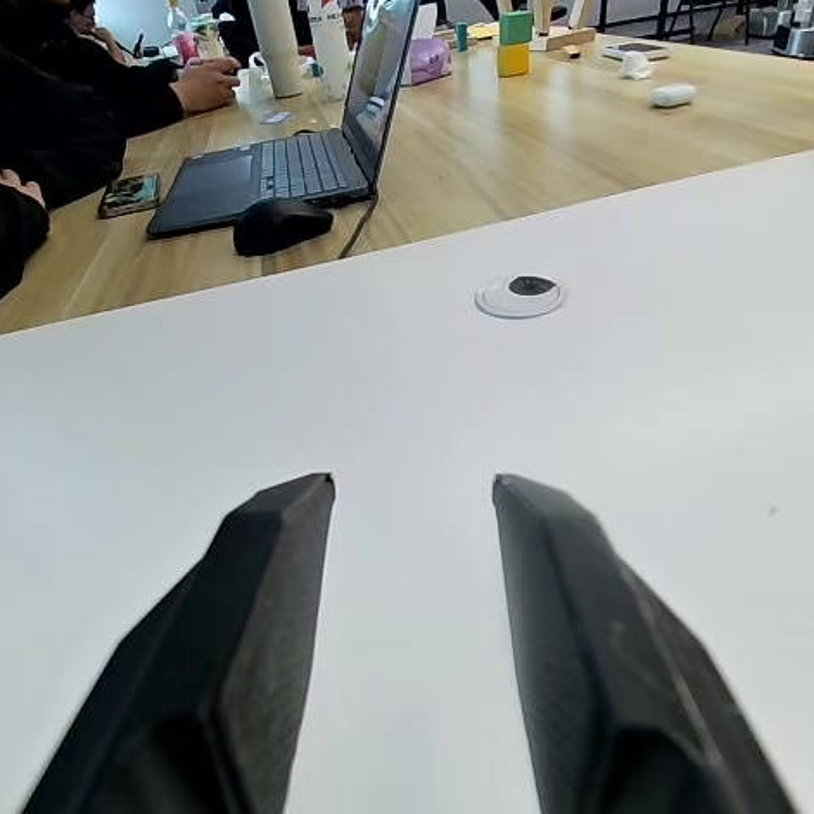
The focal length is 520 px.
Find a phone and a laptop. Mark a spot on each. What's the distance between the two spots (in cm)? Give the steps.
Phone: pixel (128, 194), depth ≈ 65.0 cm
Laptop: pixel (287, 159), depth ≈ 64.2 cm
Offset across the image ≈ 20.2 cm
Depth offset = 65.0 - 64.2 = 0.8 cm
Distance = √(offset across the image² + depth offset²) = √(20.2² + 0.8²) = 20.2 cm
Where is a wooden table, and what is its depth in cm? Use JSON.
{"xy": [609, 123], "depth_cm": 58.9}
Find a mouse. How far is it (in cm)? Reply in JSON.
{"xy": [284, 225], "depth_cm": 46.4}
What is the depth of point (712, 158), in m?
0.479
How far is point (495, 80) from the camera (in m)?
0.841
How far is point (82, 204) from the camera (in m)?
0.665
